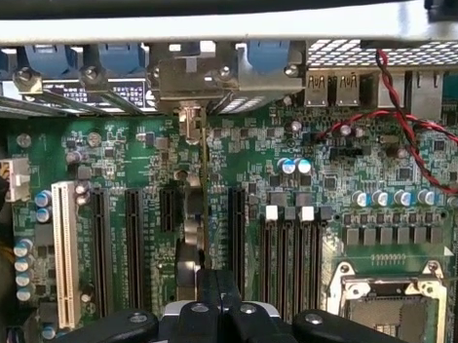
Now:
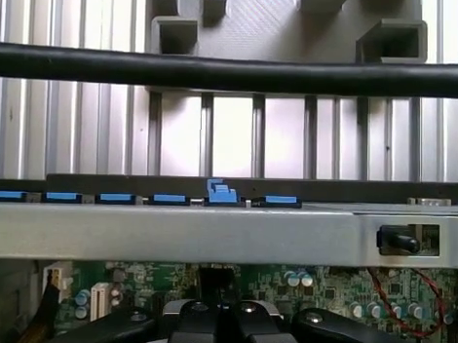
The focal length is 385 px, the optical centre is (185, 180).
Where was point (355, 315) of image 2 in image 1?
[358, 203]
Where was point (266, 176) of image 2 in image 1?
hidden
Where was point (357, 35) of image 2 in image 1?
out of view
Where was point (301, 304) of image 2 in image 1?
[297, 195]
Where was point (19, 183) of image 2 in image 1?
out of view
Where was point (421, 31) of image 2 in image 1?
out of view
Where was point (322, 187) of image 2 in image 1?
hidden
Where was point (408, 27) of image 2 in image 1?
out of view
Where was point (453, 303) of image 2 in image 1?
out of view
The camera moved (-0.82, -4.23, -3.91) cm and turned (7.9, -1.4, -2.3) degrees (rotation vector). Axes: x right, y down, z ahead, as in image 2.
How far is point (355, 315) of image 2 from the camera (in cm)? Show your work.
Match in image 1: (358, 203)
Lens distortion: small
With the camera's turn undone = (358, 203) rotated by (-7.9, 1.4, 2.3) degrees = (371, 265)
Disparity in y = 265 - 315 = -50 px
Pixels from centre = 265 - 180 = 85 px
Depth = (focal length · move down - pixels from centre · move ahead) / disparity = (385 · (-4.23) - 85 · (-3.91)) / (-50) = (-1628.55 - (-332.35)) / (-50) = -1296.2 / (-50) = 25.9 cm
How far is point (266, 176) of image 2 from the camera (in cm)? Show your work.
Match in image 1: hidden, so can't triangulate
Estimated depth ≈ 28.8 cm
